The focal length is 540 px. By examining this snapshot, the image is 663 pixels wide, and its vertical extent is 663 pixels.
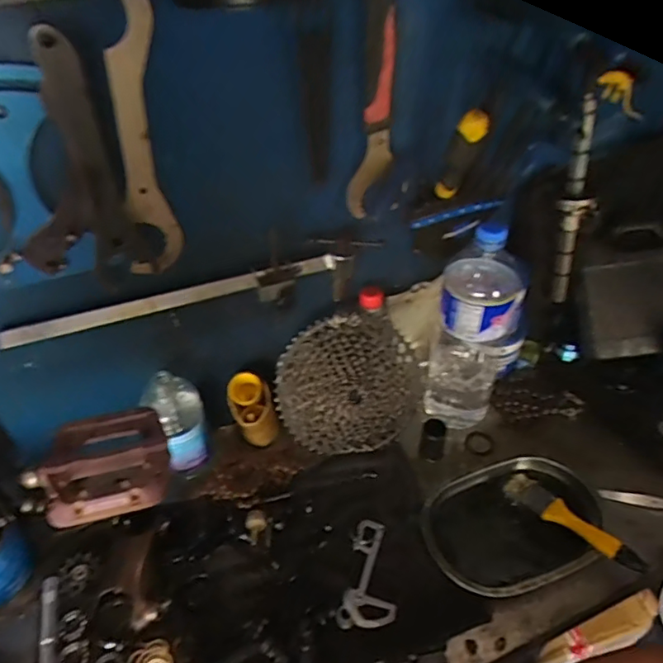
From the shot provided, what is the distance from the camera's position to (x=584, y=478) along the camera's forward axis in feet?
2.272

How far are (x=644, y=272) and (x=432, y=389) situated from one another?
0.340 meters

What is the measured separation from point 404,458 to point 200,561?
0.956ft

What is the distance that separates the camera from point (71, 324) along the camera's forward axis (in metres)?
0.575

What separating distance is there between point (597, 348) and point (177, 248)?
584 millimetres

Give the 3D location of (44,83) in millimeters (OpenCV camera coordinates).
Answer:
(-233, -201, 439)

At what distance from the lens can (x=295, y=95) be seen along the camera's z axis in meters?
0.544

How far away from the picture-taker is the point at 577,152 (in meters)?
0.688

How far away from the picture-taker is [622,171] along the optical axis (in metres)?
0.760

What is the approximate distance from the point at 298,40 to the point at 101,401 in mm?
483

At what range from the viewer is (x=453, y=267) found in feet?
2.243

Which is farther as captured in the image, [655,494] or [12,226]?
[655,494]

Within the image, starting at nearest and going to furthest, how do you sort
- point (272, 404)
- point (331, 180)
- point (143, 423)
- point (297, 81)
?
point (143, 423), point (297, 81), point (331, 180), point (272, 404)

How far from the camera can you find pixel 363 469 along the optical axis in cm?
72.2

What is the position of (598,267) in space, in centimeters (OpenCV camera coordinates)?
(37.5, -9.0, 76.4)

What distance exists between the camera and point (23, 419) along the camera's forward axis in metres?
0.640

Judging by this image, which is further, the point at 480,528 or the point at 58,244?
the point at 480,528

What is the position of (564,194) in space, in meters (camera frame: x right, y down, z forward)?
(0.305, -0.179, 0.714)

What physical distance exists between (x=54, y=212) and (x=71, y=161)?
0.052 m

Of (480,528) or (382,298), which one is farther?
(382,298)

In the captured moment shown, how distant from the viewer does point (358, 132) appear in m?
0.604

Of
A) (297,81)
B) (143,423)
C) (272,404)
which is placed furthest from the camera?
(272,404)

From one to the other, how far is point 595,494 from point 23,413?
2.331 ft
